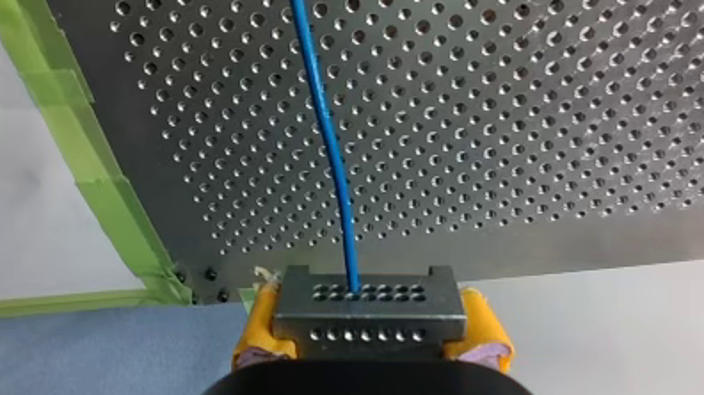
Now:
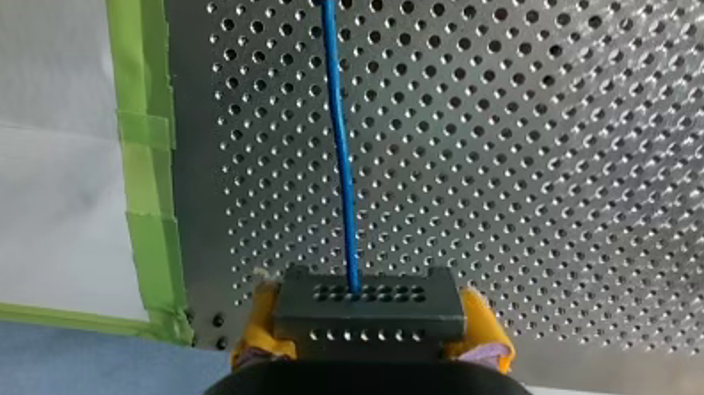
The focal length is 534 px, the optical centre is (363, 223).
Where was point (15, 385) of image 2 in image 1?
[51, 371]
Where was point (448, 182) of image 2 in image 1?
[404, 66]
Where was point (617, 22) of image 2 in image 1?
out of view
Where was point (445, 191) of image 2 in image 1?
[403, 78]
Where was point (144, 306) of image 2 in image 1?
[134, 274]
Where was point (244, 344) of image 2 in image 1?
on the gripper
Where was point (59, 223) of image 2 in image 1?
[17, 208]
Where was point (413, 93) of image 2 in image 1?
out of view
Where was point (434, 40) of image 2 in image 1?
out of view
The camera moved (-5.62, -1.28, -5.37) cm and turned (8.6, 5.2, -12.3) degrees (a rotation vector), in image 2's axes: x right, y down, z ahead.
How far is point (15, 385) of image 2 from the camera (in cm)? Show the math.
Same point in image 1: (51, 371)
Lens distortion: small
Without the rotation = (51, 371) rotated by (-8.6, -5.2, 12.3) degrees = (-72, 389)
Parallax in x = -72 - 15 = -87 px
Pixels from centre = -72 - 363 = -435 px
Depth = (focal length * move right - pixels from centre * move ahead) / parallax = (534 * (-5.62) - (-435) * (-5.37)) / (-87) = (-3001.08 - 2335.95) / (-87) = -5337.03 / (-87) = 61.3 cm
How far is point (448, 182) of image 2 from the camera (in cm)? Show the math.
Same point in image 1: (404, 66)
Lens distortion: small
Without the rotation = (404, 66) rotated by (-8.6, -5.2, 12.3) degrees = (378, 157)
Parallax in x = 378 - 448 = -70 px
Pixels from centre = 378 - 363 = 15 px
Depth = (focal length * move right - pixels from centre * move ahead) / parallax = (534 * (-5.62) - 15 * (-5.37)) / (-70) = (-3001.08 - (-80.55)) / (-70) = -2920.53 / (-70) = 41.7 cm
